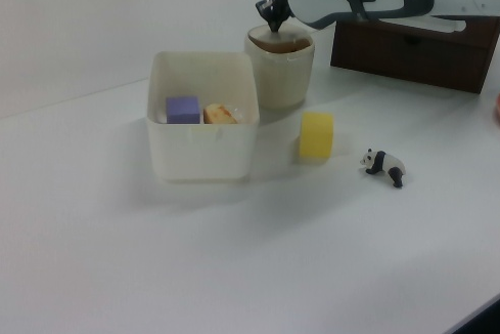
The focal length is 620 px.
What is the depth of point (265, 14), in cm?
116.4
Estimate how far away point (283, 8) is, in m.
1.163
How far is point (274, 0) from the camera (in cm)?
114.9
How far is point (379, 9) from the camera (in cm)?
85.3
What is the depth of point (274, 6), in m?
1.154
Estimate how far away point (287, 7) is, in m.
1.162
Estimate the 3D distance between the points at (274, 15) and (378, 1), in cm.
39.3
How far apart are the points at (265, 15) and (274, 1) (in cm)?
3.8
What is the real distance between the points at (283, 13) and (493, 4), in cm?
49.6
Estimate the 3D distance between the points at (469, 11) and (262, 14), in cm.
45.4
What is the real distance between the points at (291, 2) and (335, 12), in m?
0.078
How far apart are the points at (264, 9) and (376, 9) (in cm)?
34.6
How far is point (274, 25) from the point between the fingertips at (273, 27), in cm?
2.2
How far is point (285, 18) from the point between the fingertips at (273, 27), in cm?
4.8
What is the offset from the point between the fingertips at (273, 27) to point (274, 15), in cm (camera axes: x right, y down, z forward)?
0.4, -1.6, -5.2
